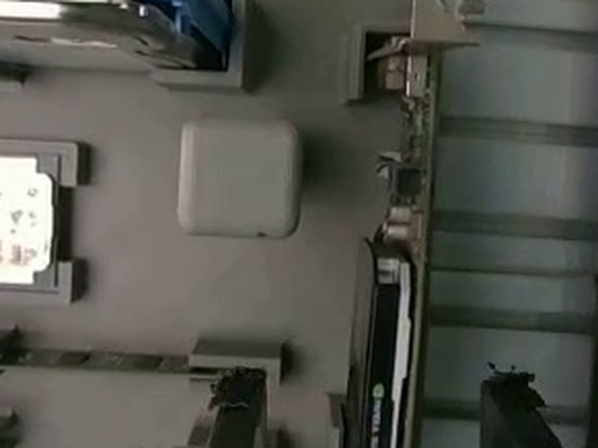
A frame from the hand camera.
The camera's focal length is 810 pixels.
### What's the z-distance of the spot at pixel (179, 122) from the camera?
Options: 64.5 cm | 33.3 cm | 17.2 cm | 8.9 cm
33.3 cm

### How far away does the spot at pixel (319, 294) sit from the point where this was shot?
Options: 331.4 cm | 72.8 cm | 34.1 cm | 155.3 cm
34.1 cm

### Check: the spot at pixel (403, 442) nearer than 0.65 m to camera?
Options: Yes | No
Yes

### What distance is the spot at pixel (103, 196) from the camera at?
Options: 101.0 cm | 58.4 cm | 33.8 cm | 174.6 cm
33.8 cm

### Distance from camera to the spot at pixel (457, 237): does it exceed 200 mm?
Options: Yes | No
Yes

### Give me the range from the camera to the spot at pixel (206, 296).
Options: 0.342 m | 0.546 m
0.342 m

